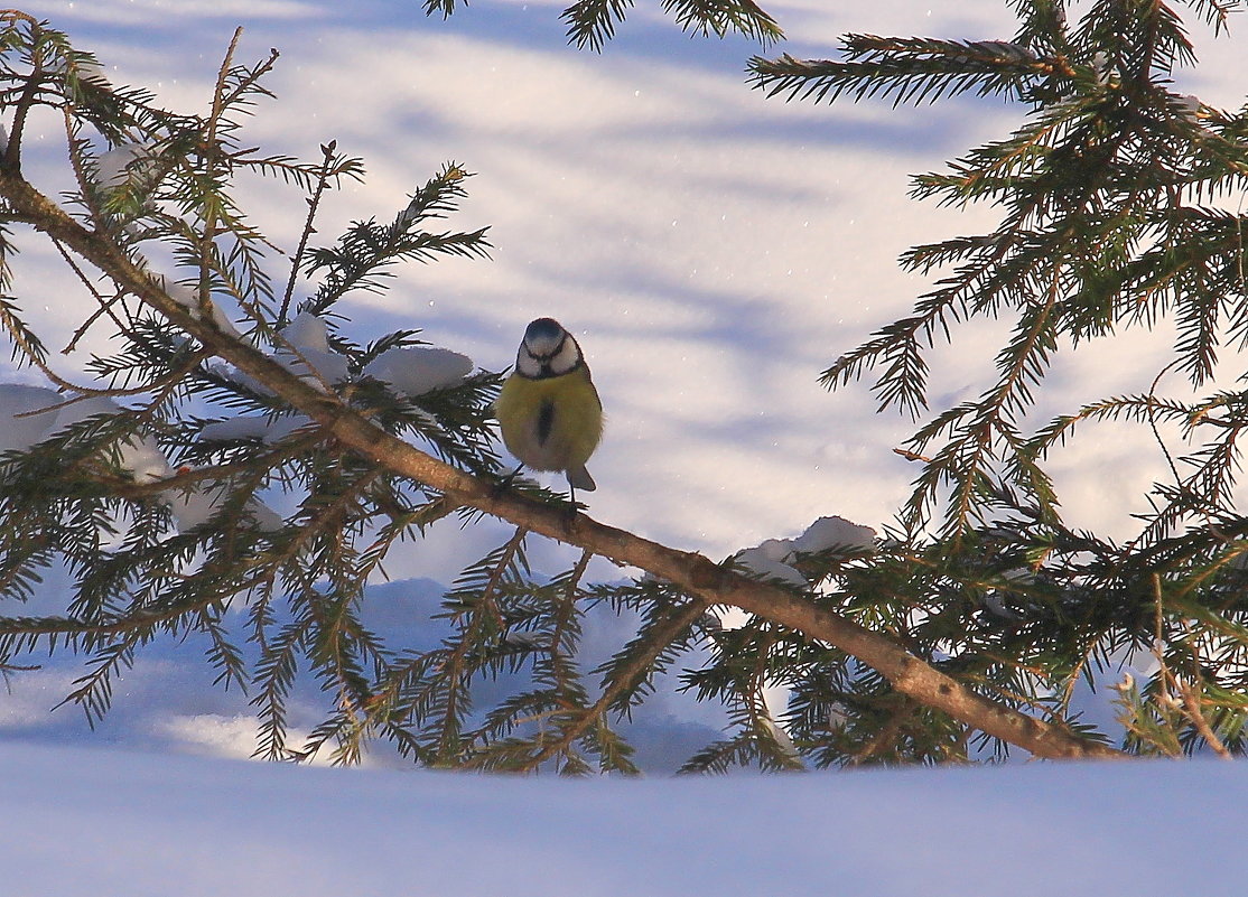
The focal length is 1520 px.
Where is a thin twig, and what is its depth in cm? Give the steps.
Location: (307, 230)
Edges: (277, 327), (332, 140)
Size in pixels = sqrt((332 - 277)**2 + (327 - 140)**2) = 195 px
Real size ~ 10.0 cm
Distance from the camera = focal length * real size / size in pixels = 1520 * 10.0 / 195 = 77.9 cm
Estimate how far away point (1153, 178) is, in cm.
82.0
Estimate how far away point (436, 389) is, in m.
0.875
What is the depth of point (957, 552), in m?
0.834
